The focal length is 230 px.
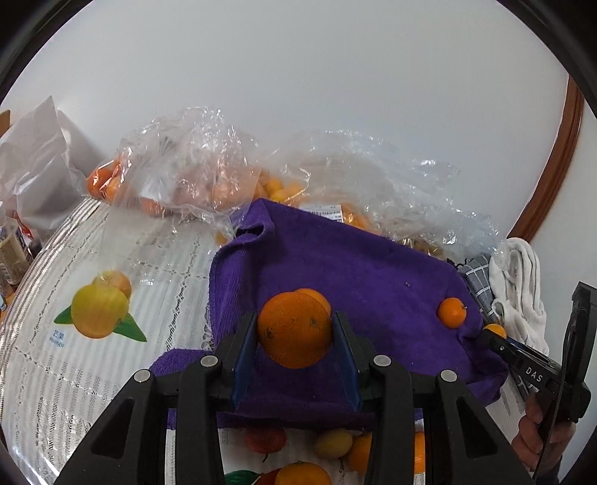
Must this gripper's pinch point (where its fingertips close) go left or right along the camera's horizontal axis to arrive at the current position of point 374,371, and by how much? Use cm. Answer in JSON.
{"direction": "right", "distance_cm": 2.8}

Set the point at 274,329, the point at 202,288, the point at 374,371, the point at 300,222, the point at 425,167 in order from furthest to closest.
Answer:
1. the point at 425,167
2. the point at 300,222
3. the point at 202,288
4. the point at 274,329
5. the point at 374,371

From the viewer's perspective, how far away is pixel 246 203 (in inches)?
8.83

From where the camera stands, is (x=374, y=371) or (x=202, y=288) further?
(x=202, y=288)

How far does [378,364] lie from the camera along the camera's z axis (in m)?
0.071

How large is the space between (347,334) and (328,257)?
0.577 ft

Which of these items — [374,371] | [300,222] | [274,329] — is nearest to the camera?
[374,371]

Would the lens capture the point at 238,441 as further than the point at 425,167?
No

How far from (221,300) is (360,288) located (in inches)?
6.20

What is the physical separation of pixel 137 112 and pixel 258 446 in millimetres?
443

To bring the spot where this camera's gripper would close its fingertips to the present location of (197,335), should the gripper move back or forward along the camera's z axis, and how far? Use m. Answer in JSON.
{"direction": "forward", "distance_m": 0.020}

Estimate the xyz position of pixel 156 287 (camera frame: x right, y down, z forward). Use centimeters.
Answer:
(-11.5, 2.3, 16.5)

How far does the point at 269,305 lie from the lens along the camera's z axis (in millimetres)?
110

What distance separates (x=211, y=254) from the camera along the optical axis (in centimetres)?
21.2

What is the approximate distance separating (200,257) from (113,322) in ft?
0.338

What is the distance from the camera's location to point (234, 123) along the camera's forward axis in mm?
289

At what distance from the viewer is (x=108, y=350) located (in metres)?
0.112

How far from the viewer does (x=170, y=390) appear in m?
0.062

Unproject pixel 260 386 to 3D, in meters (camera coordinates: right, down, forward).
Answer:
(-0.021, 0.076, 0.121)

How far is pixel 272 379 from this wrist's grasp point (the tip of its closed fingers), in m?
0.049

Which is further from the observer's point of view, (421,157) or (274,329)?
(421,157)

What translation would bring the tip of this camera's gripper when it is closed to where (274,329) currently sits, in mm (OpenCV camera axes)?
(-9, -2, -28)

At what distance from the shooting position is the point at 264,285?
20.2 centimetres

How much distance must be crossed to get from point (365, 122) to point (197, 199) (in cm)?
27.0

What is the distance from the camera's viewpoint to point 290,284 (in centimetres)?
21.4

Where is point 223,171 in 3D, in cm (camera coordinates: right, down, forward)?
(-7.7, -9.4, 22.7)

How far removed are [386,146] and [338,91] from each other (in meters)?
0.109
